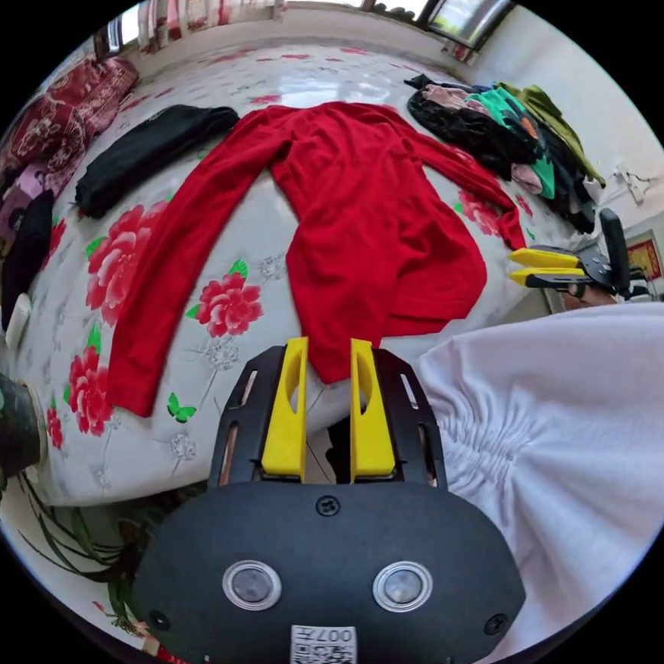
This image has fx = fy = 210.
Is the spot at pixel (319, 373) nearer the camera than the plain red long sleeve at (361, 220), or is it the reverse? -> the spot at pixel (319, 373)
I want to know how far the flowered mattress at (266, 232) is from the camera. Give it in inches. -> approx. 10.0 in
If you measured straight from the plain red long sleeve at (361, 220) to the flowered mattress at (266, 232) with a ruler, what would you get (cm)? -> approx. 12.7 cm
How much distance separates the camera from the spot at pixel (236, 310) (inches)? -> approx. 9.0 in
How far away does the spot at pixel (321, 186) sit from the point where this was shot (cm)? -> approx. 26.7 cm
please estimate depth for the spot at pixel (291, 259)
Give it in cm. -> approx. 24.8 cm
